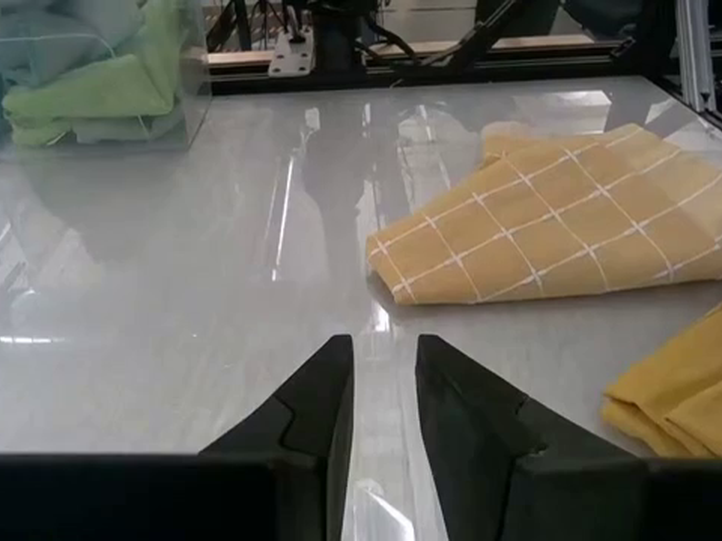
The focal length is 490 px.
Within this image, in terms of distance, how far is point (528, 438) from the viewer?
63 mm

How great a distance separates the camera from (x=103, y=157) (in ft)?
1.54

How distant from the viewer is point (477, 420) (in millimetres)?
69

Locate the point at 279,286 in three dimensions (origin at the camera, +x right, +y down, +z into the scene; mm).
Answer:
(-53, 10, 315)

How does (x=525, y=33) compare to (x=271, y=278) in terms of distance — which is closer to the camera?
(x=271, y=278)

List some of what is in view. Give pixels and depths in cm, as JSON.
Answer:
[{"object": "checked towels", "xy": [582, 211], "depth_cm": 30.2}]

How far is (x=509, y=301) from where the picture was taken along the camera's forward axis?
0.30 metres

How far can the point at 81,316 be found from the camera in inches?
11.74

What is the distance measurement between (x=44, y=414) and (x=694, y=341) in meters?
0.34

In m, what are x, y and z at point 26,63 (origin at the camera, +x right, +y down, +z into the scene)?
(-0.295, -0.182, 0.417)

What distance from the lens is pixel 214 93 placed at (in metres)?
0.58

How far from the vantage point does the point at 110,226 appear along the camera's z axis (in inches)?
14.76

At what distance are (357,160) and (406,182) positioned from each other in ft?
0.20

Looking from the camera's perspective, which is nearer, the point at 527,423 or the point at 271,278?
the point at 527,423

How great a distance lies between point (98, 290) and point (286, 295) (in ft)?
0.42

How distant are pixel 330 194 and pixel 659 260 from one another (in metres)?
0.23

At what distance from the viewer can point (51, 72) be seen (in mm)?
426

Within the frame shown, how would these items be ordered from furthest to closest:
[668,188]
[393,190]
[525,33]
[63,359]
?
1. [525,33]
2. [393,190]
3. [668,188]
4. [63,359]
